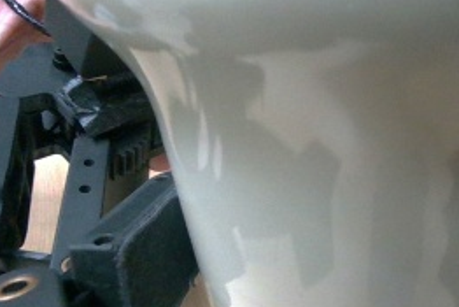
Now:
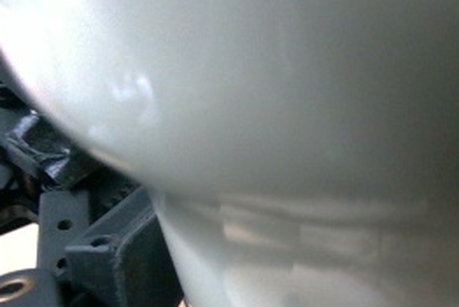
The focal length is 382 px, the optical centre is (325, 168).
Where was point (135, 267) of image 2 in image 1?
on the gripper
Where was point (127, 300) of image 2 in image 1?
on the gripper
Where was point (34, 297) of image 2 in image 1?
on the gripper
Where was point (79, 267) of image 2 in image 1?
on the gripper
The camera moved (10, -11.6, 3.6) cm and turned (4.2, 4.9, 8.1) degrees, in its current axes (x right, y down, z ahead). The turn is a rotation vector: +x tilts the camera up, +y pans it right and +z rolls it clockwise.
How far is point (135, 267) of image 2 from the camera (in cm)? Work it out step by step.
Same point in image 1: it moves with the camera, so can't triangulate
Depth by eye ≈ 6.4 cm
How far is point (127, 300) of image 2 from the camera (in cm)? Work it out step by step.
Same point in image 1: it moves with the camera, so can't triangulate
Depth by eye ≈ 6.2 cm
